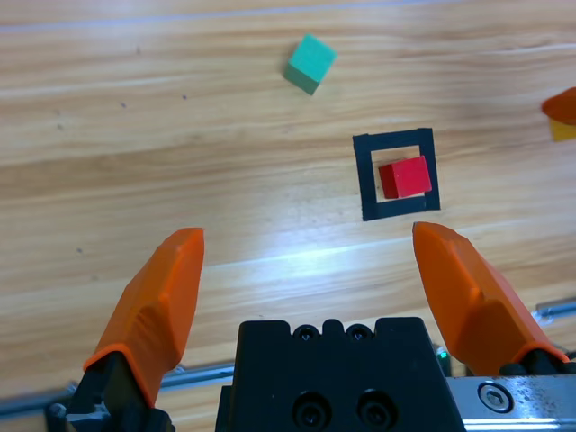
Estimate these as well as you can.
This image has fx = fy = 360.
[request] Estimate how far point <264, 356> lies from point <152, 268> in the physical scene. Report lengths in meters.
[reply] 0.050 meters.
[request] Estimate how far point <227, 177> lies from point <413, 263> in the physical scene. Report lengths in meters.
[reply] 0.249 meters.
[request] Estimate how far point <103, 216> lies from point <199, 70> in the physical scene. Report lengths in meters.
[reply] 0.196 meters.
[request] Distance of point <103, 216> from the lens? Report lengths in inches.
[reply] 15.4 inches.
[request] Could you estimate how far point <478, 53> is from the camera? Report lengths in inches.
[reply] 17.3 inches.
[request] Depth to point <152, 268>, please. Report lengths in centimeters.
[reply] 10.5 centimeters.
